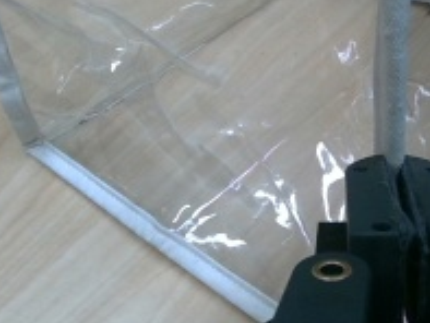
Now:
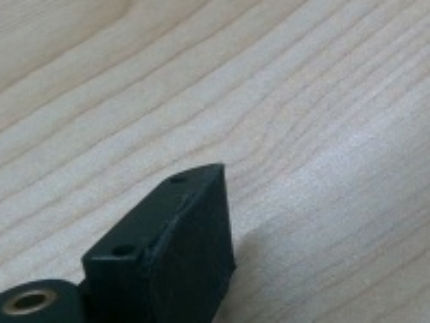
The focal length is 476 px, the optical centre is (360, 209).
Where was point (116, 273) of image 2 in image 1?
on the gripper
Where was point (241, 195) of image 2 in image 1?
out of view
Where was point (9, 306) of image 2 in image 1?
on the gripper
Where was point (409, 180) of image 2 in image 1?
out of view
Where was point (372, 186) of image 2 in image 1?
out of view
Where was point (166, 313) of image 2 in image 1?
on the gripper
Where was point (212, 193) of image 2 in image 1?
on the gripper
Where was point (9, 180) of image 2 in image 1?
out of view
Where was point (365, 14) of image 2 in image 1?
out of view
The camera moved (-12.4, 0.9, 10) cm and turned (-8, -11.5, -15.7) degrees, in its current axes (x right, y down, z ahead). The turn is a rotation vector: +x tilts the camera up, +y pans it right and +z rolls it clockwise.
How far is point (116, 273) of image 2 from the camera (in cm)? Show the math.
Match in image 1: it moves with the camera, so can't triangulate
Depth ≈ 6.3 cm
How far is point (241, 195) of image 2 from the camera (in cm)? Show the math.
Match in image 1: out of view, so can't triangulate
Depth ≈ 11.2 cm
